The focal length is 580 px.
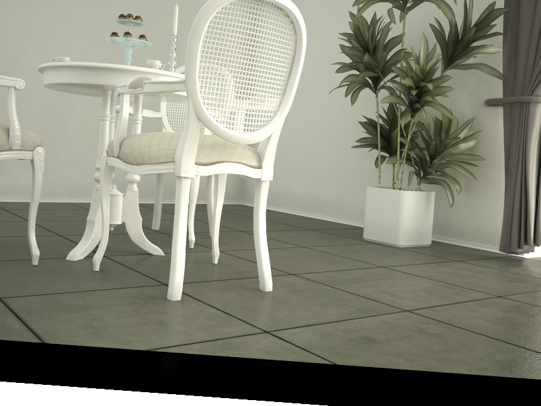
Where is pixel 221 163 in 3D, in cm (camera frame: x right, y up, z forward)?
(-17, 14, 204)

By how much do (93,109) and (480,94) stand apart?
10.2 feet

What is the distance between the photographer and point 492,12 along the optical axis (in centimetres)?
342

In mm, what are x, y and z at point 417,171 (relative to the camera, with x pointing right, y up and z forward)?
(937, 200, 3765)

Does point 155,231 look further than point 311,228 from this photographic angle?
No

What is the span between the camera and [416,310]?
82.4 inches

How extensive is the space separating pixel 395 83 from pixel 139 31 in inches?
105

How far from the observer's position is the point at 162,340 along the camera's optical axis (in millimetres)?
1547

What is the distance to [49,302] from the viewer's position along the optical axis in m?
1.82

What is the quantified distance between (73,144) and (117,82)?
275 centimetres

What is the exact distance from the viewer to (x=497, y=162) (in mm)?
3795

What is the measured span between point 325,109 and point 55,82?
3011 mm

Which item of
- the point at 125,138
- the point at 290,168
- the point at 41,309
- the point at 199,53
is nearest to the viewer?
the point at 41,309

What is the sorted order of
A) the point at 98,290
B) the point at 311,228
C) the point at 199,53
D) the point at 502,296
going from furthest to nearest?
the point at 311,228 → the point at 502,296 → the point at 98,290 → the point at 199,53

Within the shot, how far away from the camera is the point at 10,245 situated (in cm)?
270

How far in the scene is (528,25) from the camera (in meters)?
3.36

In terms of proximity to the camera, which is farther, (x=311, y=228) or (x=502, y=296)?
(x=311, y=228)

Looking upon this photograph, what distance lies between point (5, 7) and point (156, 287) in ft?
11.0

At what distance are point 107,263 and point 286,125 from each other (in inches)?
128

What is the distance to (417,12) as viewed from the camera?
4.28 meters

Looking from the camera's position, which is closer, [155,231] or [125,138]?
[125,138]

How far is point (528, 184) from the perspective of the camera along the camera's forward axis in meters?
3.28

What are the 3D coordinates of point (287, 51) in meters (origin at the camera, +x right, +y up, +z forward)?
(0.06, 0.54, 2.07)
